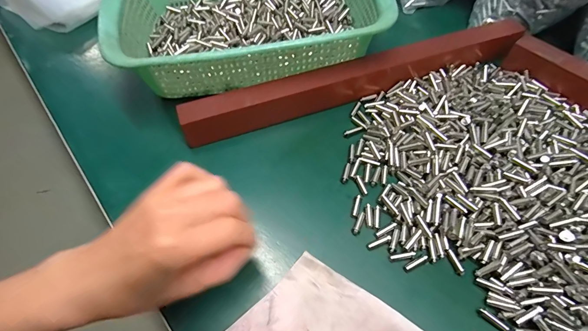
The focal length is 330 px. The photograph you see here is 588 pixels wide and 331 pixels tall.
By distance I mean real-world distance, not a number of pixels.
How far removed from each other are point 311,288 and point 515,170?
209 millimetres

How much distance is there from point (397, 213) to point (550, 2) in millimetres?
310

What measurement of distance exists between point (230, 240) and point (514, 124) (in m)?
0.294

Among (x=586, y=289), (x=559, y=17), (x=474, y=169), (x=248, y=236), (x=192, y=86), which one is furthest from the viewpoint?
(x=559, y=17)

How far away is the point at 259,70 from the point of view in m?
0.339

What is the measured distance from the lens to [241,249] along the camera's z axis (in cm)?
21.6

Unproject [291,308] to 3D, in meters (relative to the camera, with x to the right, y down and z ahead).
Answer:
(-0.002, 0.107, 0.244)

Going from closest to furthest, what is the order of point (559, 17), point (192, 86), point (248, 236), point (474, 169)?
1. point (248, 236)
2. point (474, 169)
3. point (192, 86)
4. point (559, 17)

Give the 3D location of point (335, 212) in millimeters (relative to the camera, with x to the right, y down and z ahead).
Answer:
(39, 44, 305)

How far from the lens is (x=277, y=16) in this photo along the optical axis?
416 mm

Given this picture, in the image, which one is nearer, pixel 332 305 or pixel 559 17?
pixel 332 305

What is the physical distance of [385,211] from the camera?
0.288 meters

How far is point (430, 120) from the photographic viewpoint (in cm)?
32.7

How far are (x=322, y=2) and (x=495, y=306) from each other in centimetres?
38.7

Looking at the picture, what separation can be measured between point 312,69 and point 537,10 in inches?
10.87

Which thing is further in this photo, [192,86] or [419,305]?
[192,86]

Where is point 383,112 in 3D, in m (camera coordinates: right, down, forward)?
(0.095, -0.056, 0.345)

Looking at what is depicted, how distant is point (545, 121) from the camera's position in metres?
0.323

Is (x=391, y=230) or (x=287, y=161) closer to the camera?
(x=391, y=230)

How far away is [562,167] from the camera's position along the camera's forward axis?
29.1cm

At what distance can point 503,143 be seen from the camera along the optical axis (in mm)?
303

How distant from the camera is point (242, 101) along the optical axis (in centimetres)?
31.5

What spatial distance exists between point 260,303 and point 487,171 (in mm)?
226
